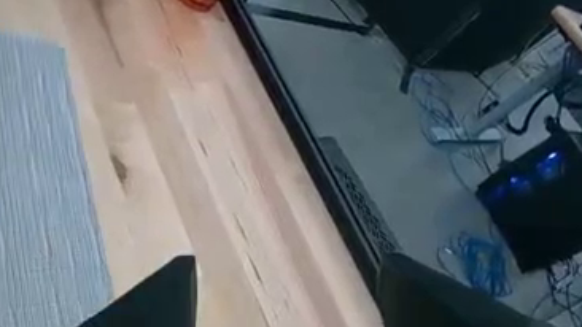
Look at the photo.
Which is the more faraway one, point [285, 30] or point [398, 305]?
Point [285, 30].
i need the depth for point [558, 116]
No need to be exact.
2.6 metres.
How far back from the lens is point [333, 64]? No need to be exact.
2.6 metres.
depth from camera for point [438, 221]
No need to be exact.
2.3 metres.
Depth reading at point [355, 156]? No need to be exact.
2.2 metres.
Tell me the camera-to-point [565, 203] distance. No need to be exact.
2.4 metres.
